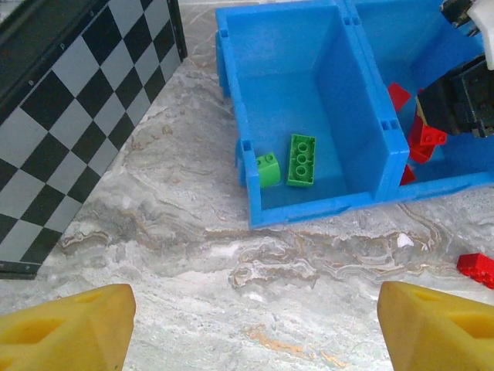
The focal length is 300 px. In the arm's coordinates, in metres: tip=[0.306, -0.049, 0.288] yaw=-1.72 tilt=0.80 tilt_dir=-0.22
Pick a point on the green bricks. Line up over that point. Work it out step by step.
Green bricks: at (301, 160)
Going straight down, the gripper lands at: (238, 298)
Offset right in the image ≈ 0.078 m
Offset up in the image ≈ 0.167 m
Image right, in the arm's axes = (cos(yaw), sin(yaw)) = (cos(-1.72), sin(-1.72)) = (-0.149, -0.989)
Image up, in the arm's axes = (-sin(yaw), cos(yaw)) = (0.989, -0.149)
Move = offset right · image right + offset up · image up = 0.078 · (-0.149, -0.989) + 0.167 · (0.989, -0.149) = (0.154, -0.102) m
Goal = tip + move = (0.306, -0.049) + (0.154, -0.102) = (0.460, -0.151) m
Distance to move = √(0.154² + (-0.102)²) = 0.185 m
Lined up to begin with (within 0.02 m)? 0.185 ≥ 0.02, so no
